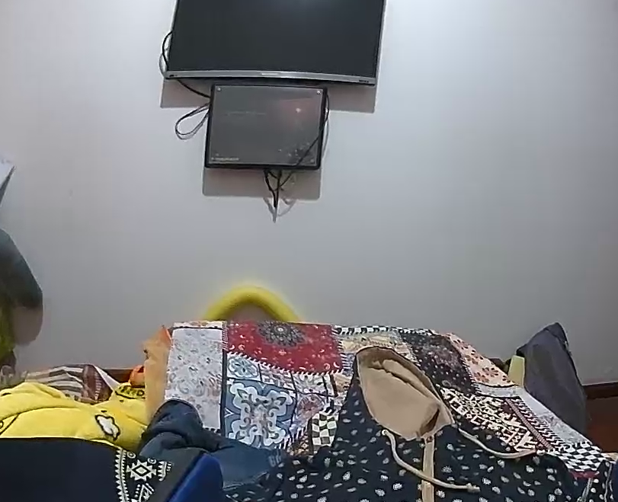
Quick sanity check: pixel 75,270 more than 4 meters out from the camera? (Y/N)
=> N
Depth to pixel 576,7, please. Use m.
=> 1.60 meters
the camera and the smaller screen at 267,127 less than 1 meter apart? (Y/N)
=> N
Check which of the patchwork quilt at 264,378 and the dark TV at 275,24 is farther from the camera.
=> the dark TV
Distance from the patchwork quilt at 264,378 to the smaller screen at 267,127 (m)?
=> 0.96 meters
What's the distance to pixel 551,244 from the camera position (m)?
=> 1.75 meters
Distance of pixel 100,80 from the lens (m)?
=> 1.54 meters
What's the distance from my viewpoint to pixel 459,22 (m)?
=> 1.59 meters
